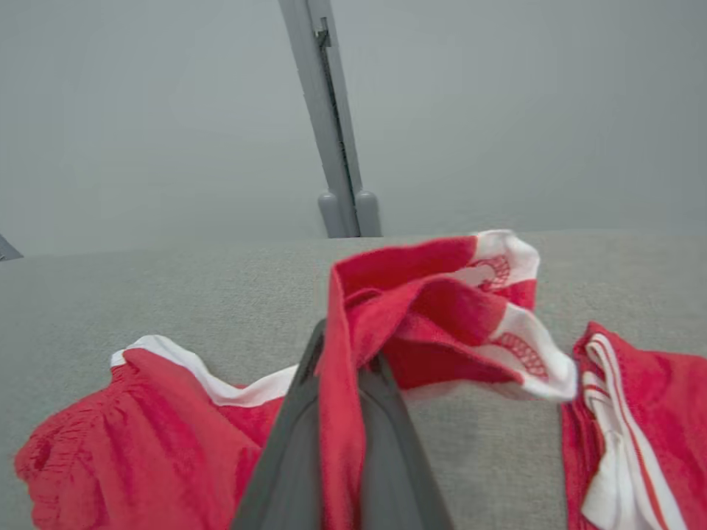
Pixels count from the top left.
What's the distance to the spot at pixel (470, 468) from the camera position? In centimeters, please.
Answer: 19 cm
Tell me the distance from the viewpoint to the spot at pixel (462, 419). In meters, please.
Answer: 0.21 m
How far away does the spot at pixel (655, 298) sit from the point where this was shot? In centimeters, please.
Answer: 26 cm
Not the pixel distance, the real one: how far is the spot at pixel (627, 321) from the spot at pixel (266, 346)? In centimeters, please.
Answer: 26 cm
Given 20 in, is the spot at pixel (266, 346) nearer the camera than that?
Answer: Yes
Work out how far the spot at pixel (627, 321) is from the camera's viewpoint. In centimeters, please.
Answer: 25 cm
